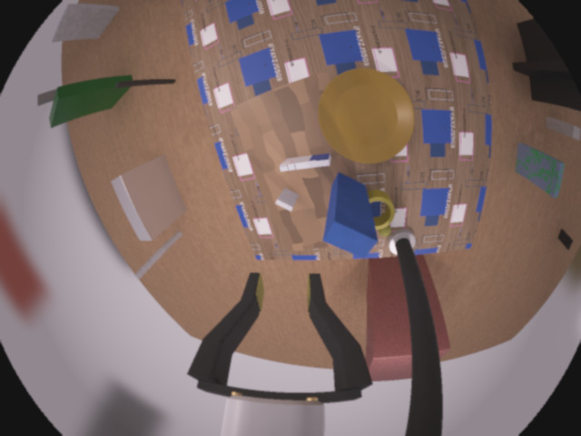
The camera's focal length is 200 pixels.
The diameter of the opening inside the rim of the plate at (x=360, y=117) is 23 cm.
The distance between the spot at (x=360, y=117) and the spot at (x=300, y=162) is 19 cm.
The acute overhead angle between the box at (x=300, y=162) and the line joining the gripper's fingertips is 11 deg.
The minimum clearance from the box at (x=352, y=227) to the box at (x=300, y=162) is 4 cm.
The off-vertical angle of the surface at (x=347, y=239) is 90 deg.
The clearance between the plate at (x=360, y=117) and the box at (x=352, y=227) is 5 cm.
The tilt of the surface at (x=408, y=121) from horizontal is 23 deg.
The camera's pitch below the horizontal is 55 deg.
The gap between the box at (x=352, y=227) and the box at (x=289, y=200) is 10 cm.
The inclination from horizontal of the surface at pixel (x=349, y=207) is 90 deg.
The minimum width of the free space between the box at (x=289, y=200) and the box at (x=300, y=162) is 7 cm.
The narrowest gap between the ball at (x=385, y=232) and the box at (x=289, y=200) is 25 cm.
